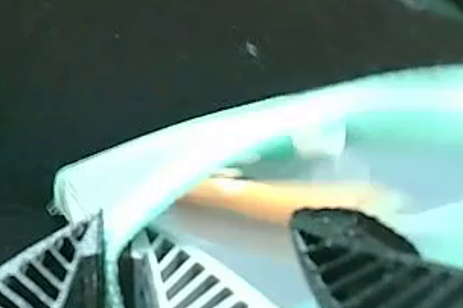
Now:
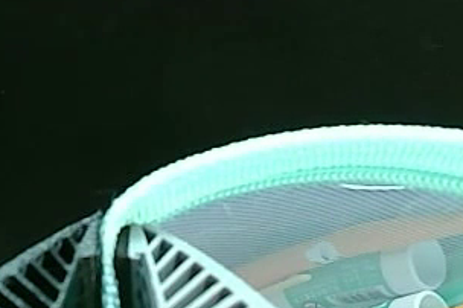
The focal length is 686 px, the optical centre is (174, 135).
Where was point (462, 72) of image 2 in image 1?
out of view
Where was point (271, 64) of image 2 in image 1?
out of view
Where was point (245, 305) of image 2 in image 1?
on the gripper
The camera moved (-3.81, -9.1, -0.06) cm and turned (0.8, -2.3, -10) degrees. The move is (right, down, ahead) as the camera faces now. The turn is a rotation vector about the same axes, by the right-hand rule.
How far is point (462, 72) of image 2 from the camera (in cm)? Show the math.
Match in image 1: out of view, so can't triangulate
Estimated depth ≈ 33.7 cm
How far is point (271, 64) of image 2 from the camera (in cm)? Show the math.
Match in image 1: out of view, so can't triangulate
Estimated depth ≈ 33.7 cm
